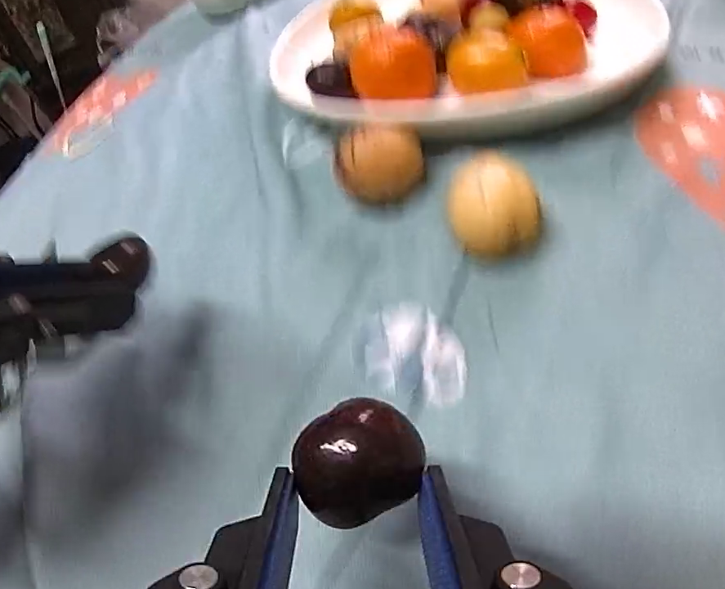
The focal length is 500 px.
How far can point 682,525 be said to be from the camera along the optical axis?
0.119m

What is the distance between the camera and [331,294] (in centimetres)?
21.5

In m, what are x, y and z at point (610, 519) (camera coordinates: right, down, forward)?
(0.077, 0.067, 0.129)

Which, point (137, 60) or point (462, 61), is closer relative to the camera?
point (462, 61)

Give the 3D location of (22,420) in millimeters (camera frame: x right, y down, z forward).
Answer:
(-194, 65, 232)

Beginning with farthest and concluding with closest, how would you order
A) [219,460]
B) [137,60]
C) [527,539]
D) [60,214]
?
[137,60], [60,214], [219,460], [527,539]

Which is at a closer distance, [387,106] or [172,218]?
[387,106]

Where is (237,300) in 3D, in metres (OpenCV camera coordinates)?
(-0.058, 0.002, 0.230)

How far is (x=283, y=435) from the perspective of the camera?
18.1 centimetres

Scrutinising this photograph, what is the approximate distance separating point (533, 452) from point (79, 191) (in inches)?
15.02

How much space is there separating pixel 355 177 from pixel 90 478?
18.2 centimetres

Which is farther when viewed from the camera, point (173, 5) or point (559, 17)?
point (173, 5)

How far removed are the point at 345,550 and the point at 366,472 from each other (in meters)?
0.060

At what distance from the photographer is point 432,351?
184 mm

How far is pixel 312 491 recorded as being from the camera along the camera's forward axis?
109 mm

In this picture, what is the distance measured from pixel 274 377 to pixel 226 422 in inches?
1.05

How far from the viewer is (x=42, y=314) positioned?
0.138m

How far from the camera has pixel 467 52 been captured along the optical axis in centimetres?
23.0

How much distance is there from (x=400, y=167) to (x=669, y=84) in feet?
0.567

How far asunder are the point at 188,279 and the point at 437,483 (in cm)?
18.8

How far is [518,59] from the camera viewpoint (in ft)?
0.728

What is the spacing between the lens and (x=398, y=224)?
0.226 m

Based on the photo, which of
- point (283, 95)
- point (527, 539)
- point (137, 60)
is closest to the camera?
point (527, 539)
